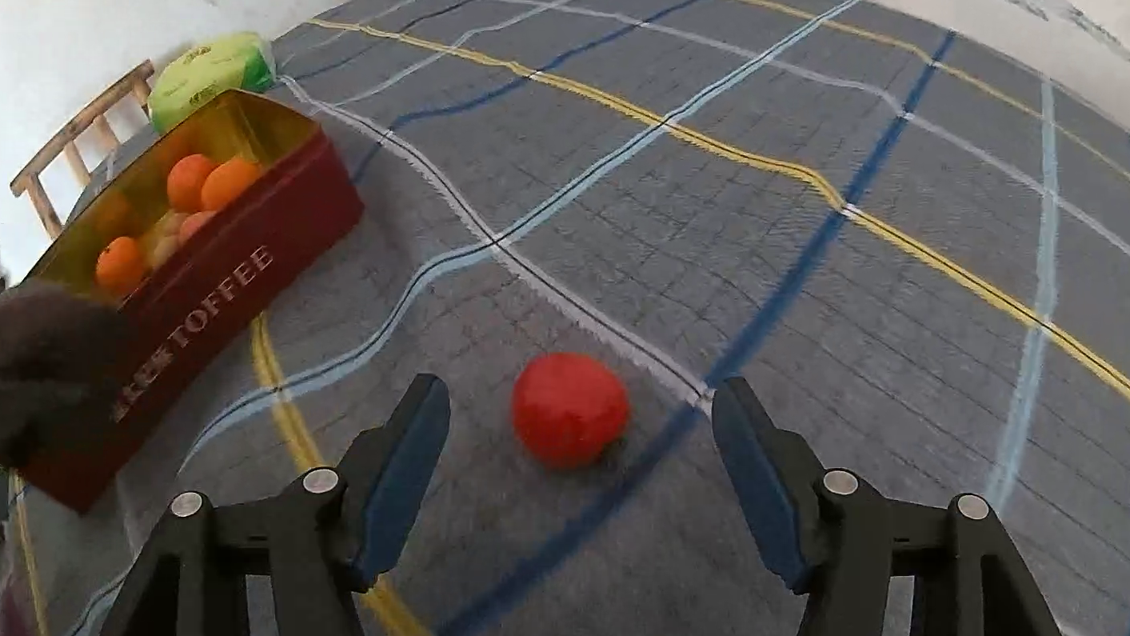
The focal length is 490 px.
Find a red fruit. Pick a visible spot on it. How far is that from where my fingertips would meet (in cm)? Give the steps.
Where the fingertips would meet: pixel (582, 389), depth ~ 12.9 cm
Red fruit: pixel (571, 410), depth ~ 12.0 cm
Ahead = object depth - fingertip depth = 12.0 - 12.9 = -0.9 cm
Right of the fingertips ~ -0.3 cm
Down from the fingertips ~ 0.3 cm
Distance = sqrt(ahead**2 + right**2 + down**2) = sqrt((-0.9)**2 + (-0.3)**2 + 0.3**2) = 1.0 cm
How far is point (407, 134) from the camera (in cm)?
26.5
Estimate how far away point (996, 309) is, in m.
0.141
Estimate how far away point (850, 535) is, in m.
0.058
